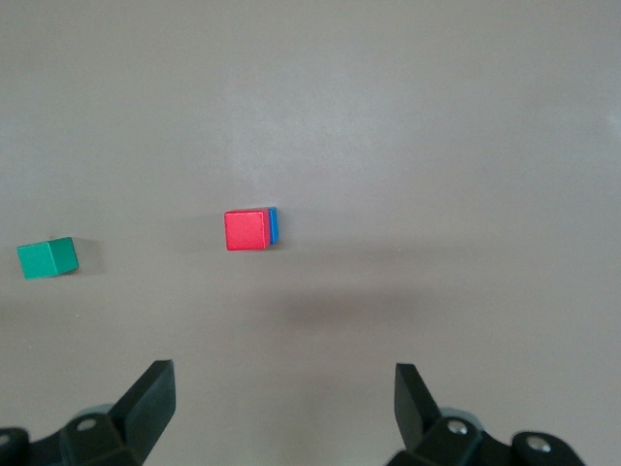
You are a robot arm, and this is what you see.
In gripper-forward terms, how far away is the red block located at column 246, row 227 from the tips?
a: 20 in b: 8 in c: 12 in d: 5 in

c

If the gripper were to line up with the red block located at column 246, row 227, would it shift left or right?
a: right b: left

b

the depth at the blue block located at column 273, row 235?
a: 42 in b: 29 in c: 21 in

c

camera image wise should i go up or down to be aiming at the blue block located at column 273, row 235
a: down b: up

b

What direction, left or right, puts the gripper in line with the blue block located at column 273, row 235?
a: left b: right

a

